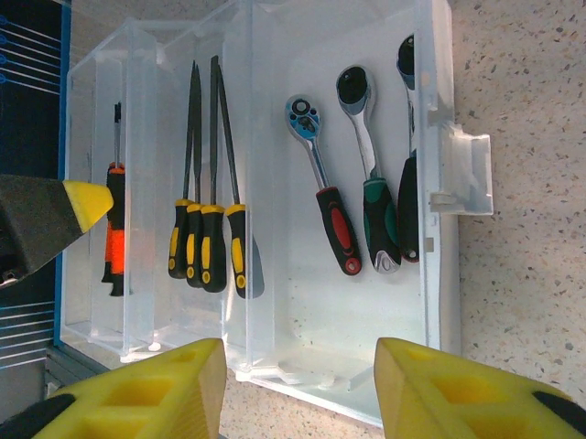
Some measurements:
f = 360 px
Query: To slide the screwdriver at (212, 212) toward the black handle at (341, 233), which way should I push it, left or right, from the camera's view?
Options: right | left
Result: right
Query: Which word, left or right, makes 'the screwdriver at (212, 212) is not to the ___ of the gripper' false from the camera's view?
Options: left | right
Result: left
Query: If a printer prints this photo starting from its top edge, which of the black handle at (341, 233) or the ratchet at (302, 114) gets printed first?
Options: the ratchet | the black handle
Result: the ratchet
